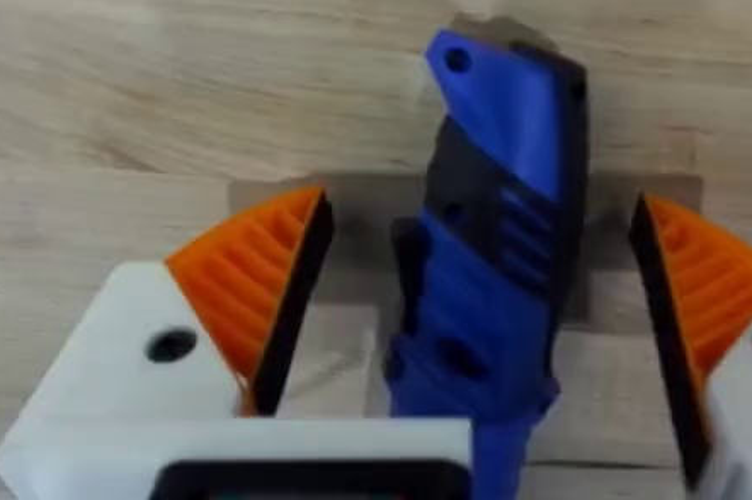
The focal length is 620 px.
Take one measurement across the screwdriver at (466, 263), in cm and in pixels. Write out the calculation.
Physical size ≈ 5.6 cm
Edge pixels: (399, 253), (571, 279)
Size in the image = √((571 - 399)² + (279 - 253)²) = 174 px
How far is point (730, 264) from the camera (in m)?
0.159
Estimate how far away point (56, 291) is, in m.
0.214
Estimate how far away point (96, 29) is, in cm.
19.1
